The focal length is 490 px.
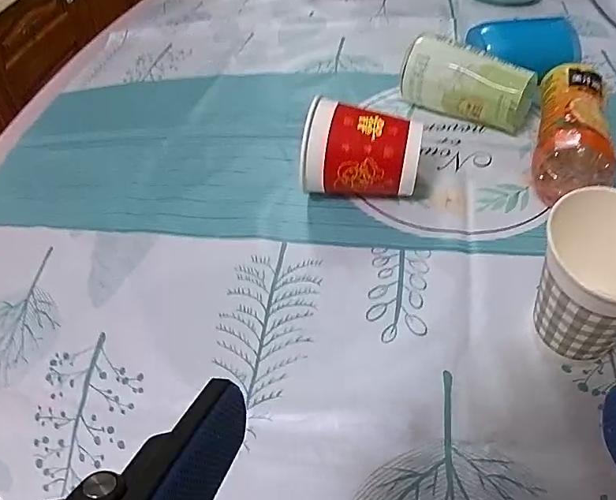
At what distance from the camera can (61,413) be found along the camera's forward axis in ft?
0.90

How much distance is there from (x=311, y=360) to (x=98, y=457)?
14.6cm

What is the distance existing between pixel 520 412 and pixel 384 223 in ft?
0.52

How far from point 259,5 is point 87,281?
0.48 meters

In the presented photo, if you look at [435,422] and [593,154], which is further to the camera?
[593,154]

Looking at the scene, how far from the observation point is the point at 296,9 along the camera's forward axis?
60.3 cm

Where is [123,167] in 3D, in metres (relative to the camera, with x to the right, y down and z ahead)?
(-0.174, -0.074, 0.424)

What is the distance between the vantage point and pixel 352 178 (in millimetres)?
323

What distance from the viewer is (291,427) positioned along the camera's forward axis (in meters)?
0.25

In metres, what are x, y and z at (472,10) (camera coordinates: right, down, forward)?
(0.201, -0.318, 0.556)

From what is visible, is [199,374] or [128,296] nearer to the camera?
[199,374]

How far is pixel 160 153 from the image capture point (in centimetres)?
42.7

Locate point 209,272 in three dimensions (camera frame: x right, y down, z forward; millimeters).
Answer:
(-68, 15, 329)

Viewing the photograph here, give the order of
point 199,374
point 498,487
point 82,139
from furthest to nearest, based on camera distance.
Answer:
point 82,139, point 199,374, point 498,487

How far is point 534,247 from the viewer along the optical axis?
0.30 m

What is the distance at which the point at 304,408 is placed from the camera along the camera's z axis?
0.840ft

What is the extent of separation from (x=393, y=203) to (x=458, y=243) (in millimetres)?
58

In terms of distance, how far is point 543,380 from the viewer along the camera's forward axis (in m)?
0.24

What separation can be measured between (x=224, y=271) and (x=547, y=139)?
23.8cm

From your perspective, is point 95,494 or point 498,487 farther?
point 498,487

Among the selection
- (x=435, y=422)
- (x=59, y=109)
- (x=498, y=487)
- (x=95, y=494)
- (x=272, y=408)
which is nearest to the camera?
(x=95, y=494)

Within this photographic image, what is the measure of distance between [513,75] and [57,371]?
40.2 cm

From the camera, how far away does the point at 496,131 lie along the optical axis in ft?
1.26
